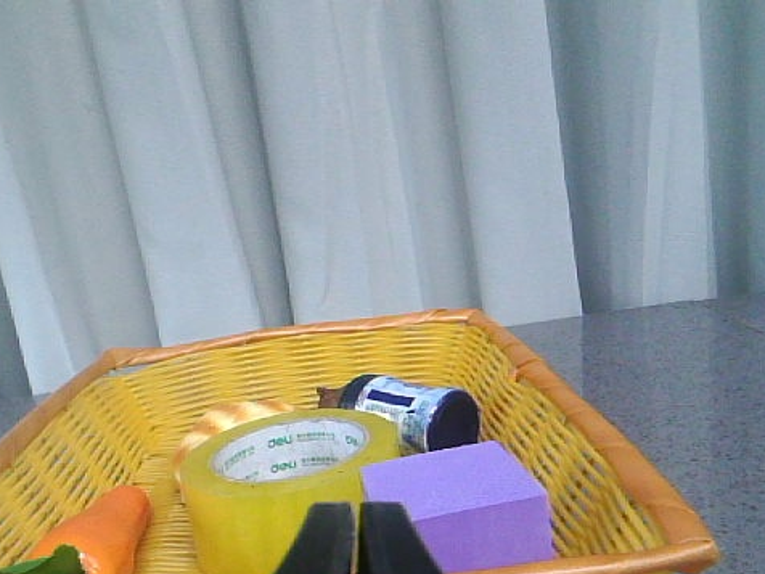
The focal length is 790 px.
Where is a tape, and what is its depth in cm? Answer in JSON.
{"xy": [267, 491], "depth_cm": 34.9}
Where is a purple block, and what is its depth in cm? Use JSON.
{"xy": [457, 504], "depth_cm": 29.1}
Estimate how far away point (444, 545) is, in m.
0.289
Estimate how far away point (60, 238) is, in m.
0.753
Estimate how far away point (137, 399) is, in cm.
55.8
